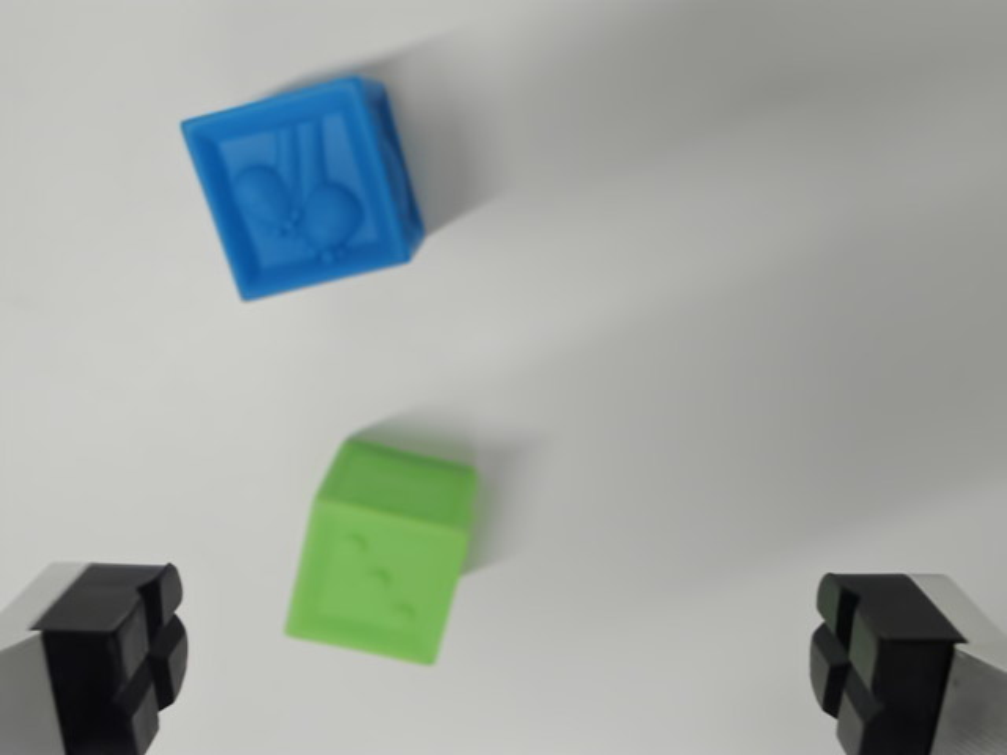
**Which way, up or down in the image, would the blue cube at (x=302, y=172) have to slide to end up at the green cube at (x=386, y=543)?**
Down

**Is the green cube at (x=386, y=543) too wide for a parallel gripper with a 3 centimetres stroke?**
Yes

